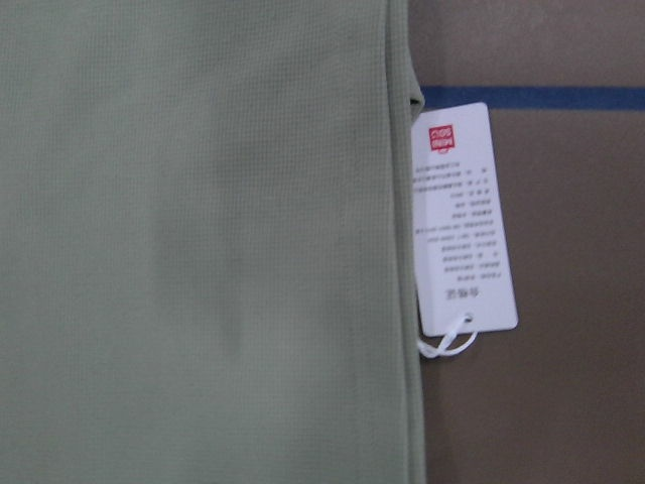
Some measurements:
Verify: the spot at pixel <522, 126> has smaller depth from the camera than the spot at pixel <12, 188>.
yep
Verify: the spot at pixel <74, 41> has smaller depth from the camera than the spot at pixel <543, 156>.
nope
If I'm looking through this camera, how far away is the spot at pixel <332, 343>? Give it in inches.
8.3 inches
